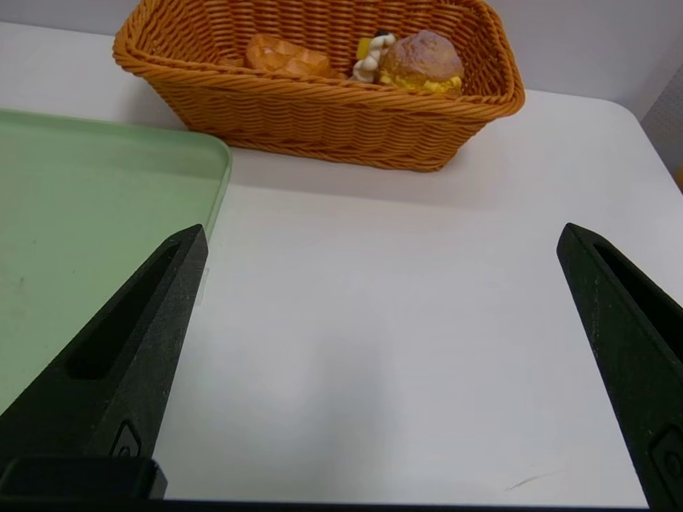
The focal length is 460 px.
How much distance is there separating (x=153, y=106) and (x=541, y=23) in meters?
0.392

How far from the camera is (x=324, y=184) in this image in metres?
0.382

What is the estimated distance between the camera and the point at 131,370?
80 mm

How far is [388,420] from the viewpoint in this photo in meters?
0.255

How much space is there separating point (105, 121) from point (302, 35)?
209 mm

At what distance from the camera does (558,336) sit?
1.007 ft

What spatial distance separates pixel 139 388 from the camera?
83mm

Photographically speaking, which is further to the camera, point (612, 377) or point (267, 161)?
point (267, 161)

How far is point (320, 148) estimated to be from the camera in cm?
38.7

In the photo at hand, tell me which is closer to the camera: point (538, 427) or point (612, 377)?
point (612, 377)

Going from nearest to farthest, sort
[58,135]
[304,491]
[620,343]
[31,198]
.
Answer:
[620,343]
[304,491]
[31,198]
[58,135]

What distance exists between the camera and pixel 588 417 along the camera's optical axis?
269 mm

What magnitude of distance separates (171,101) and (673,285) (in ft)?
1.340

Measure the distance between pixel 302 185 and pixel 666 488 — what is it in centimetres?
32.5

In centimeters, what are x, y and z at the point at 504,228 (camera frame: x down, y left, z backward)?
(-2.2, -13.0, -37.1)

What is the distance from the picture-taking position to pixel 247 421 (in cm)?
24.6

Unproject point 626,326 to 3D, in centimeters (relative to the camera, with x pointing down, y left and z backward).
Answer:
(1.5, -5.9, -9.5)

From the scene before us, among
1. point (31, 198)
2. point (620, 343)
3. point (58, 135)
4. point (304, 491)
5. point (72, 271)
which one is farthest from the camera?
point (58, 135)

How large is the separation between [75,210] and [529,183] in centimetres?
37.0

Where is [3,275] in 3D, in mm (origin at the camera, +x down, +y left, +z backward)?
(12, 213, -289)

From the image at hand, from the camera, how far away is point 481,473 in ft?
0.790

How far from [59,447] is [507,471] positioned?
0.776ft
